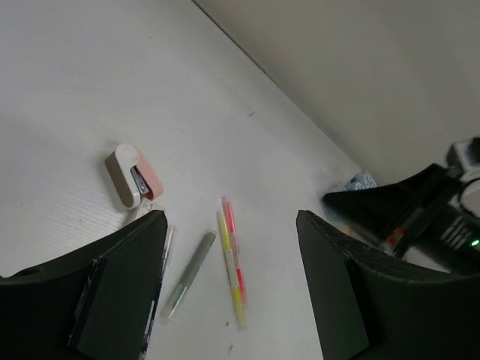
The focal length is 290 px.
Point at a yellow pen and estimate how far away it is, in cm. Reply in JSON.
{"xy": [222, 225], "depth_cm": 39.1}
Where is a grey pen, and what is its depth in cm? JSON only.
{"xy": [190, 271], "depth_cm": 33.1}
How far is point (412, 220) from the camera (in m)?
0.27
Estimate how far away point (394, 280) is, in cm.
5.8
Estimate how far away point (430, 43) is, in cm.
54.1
